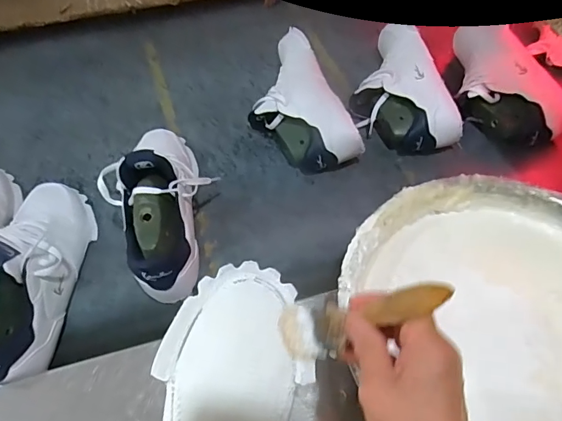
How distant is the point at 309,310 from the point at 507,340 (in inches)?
8.78

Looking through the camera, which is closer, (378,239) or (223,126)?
(378,239)

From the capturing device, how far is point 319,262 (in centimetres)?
58.4

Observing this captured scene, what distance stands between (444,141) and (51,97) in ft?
2.23

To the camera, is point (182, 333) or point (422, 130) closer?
point (182, 333)

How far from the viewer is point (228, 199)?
0.65 m

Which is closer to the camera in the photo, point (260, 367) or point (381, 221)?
point (260, 367)

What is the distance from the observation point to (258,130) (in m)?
0.73

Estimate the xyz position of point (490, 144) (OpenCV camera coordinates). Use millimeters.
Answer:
(333, -104, 688)

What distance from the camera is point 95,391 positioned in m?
0.47

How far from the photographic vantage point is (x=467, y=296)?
464 millimetres

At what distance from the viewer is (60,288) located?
1.776 ft

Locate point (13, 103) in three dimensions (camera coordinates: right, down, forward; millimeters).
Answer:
(-480, -193, 789)

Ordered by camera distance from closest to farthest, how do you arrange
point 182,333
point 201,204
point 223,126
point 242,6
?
point 182,333 < point 201,204 < point 223,126 < point 242,6

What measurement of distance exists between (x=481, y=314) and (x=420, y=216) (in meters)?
0.12

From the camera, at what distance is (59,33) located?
88.5 cm

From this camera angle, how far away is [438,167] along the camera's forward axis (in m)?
0.69

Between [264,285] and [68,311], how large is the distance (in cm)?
32.1

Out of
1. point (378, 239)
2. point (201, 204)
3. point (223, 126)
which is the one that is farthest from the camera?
point (223, 126)

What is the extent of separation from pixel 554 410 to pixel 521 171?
1.304 ft

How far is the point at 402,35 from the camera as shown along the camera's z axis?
2.411 feet

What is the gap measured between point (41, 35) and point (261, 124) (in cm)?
51.6

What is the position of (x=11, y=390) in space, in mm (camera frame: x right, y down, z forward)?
(-288, 192, 470)
